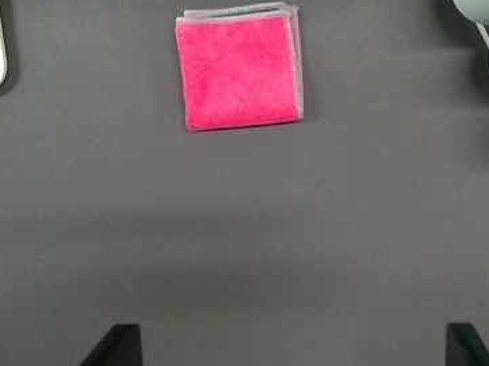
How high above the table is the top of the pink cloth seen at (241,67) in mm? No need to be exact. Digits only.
17

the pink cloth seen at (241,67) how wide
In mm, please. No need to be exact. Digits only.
122

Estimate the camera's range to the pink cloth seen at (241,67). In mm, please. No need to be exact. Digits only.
534

